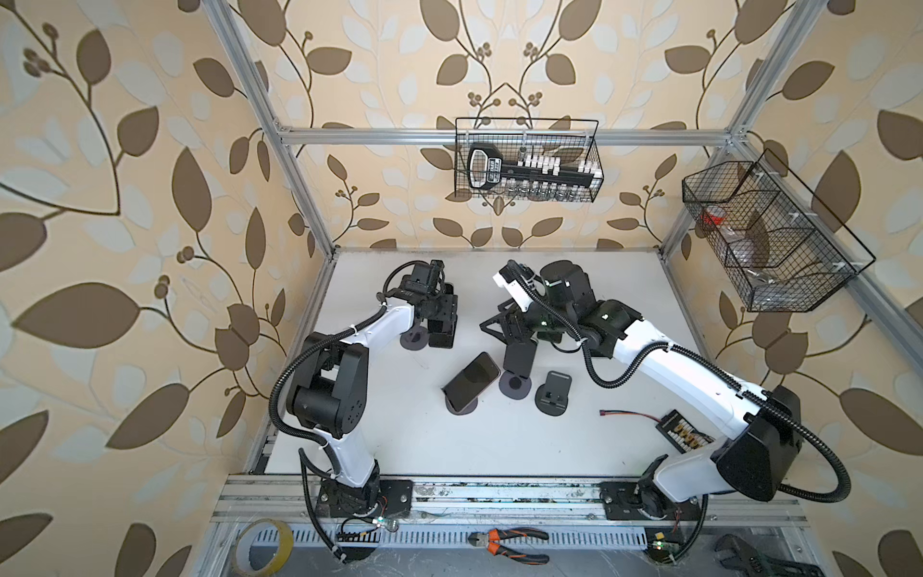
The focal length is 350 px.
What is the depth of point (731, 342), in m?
0.96
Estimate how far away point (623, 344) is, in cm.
51.4
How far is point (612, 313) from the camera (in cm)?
55.3
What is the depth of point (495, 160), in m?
0.84
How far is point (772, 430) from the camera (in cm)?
40.9
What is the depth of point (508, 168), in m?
0.86
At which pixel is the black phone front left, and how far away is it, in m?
(462, 389), 0.852 m
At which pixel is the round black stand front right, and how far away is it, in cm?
(552, 396), 84.3 cm
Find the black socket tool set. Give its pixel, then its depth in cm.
(543, 175), 83.9 cm
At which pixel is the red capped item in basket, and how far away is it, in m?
(715, 215), 0.894 m
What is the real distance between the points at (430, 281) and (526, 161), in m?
0.37
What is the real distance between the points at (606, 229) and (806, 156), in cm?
53.1
